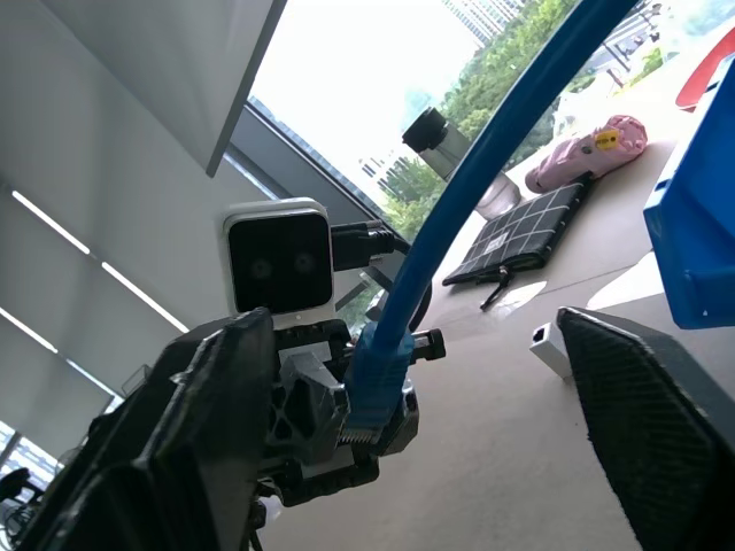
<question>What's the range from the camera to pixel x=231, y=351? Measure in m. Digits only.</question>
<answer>0.074</answer>
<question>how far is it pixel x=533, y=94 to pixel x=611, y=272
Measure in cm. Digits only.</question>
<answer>37.7</answer>
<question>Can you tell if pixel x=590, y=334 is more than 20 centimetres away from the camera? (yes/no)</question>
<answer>no</answer>
